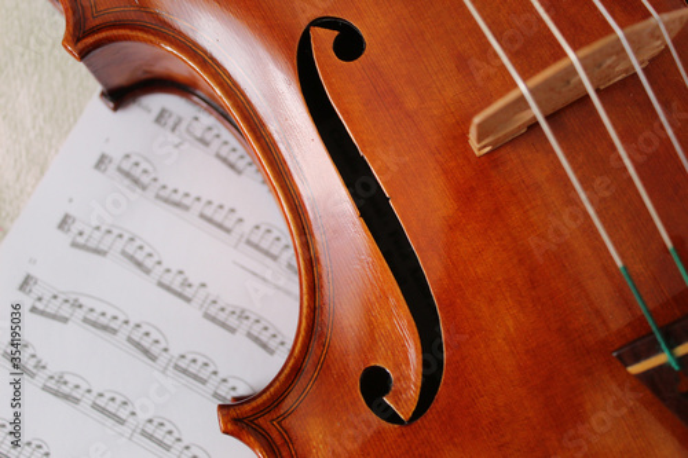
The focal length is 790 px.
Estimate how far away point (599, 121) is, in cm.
15.0
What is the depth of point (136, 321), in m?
0.191
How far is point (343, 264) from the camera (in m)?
0.153
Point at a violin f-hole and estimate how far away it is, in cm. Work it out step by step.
Location: (374, 222)
Edges: (319, 18), (424, 411)
Size in the image = √((424 - 319)² + (411 - 18)²) = 407 px
Physical size ≈ 7.9 cm
Depth = focal length · physical size / size in the image = 790 · 7.9 / 407 = 15.3 cm
